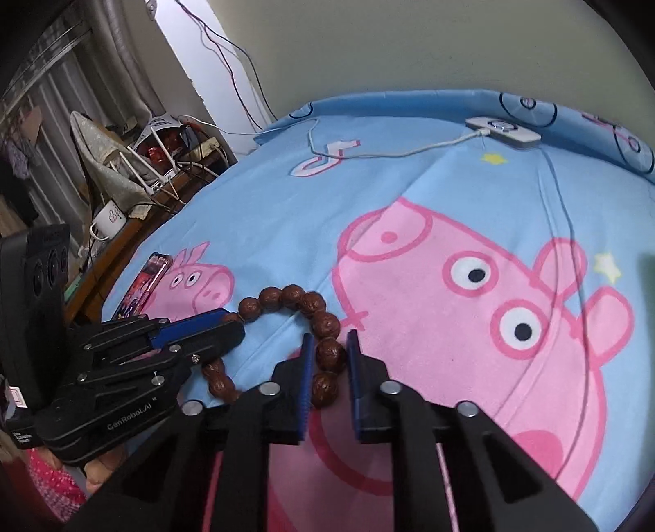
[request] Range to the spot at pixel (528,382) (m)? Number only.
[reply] 0.081
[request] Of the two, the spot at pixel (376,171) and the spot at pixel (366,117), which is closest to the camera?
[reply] spot at pixel (376,171)
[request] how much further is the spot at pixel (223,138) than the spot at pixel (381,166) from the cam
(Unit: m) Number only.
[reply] 0.289
